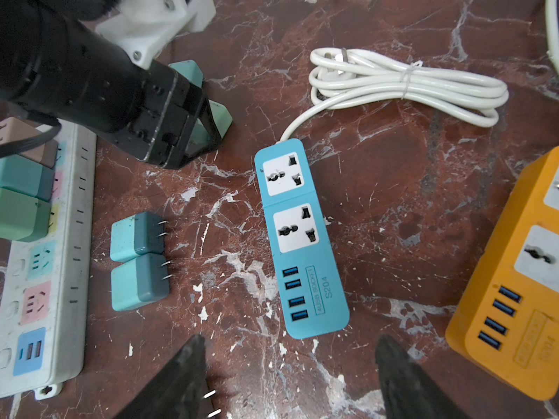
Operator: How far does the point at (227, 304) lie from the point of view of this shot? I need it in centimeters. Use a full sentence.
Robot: From the lens, the point at (227, 304) is about 22.8 centimeters away.
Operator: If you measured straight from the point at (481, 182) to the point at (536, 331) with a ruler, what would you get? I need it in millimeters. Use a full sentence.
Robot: The vector from the point at (481, 182) to the point at (536, 331) has a length of 112 millimeters.
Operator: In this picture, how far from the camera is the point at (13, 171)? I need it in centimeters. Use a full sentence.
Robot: The z-distance from the camera to the point at (13, 171) is 26.2 centimeters.
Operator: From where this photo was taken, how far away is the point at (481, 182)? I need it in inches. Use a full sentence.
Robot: Along the camera's viewing axis, the point at (481, 182) is 7.9 inches out.
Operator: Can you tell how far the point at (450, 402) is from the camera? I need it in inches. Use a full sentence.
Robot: Along the camera's viewing axis, the point at (450, 402) is 2.4 inches out.
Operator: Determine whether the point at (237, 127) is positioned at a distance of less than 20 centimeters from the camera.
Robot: Nope
